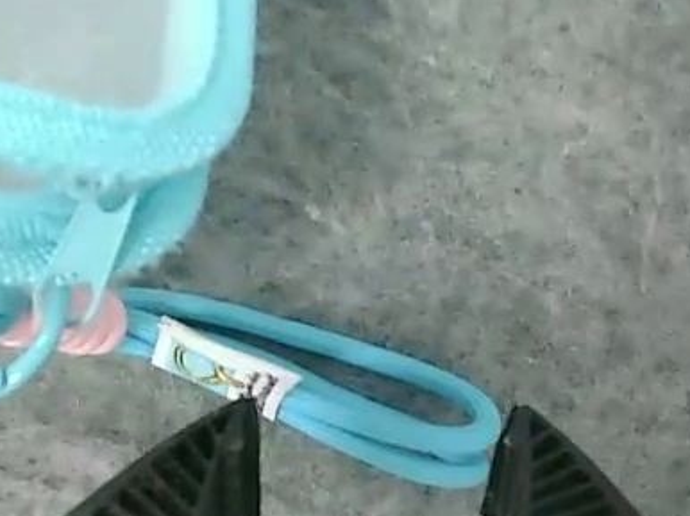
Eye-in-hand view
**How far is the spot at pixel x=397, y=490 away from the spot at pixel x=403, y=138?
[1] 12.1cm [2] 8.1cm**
[2] 8.1cm

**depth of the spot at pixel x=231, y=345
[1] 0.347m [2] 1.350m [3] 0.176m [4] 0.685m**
[3] 0.176m

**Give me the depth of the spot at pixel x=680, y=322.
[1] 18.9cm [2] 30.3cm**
[1] 18.9cm

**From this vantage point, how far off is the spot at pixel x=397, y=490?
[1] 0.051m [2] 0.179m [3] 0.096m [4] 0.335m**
[2] 0.179m

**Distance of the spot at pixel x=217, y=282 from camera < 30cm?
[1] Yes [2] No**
[1] Yes

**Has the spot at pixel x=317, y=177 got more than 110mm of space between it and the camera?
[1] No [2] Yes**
[2] Yes

